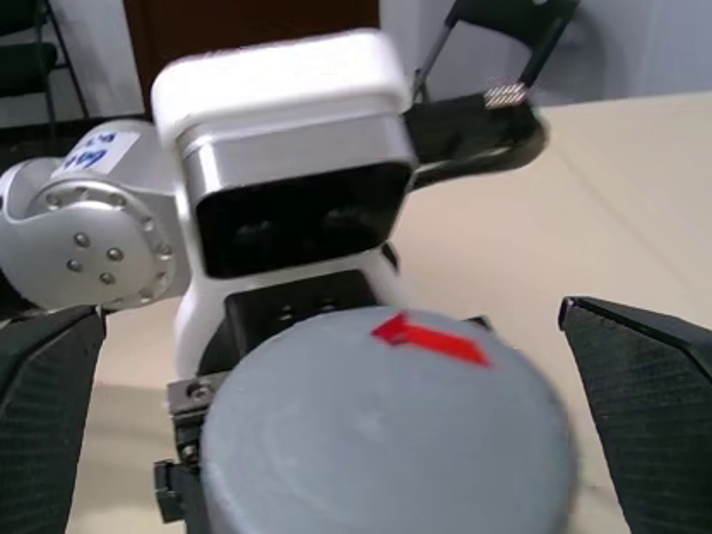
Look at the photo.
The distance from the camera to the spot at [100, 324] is 10 cm.
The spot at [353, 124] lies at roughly 12 cm from the camera.
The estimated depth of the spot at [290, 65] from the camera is 12 cm.
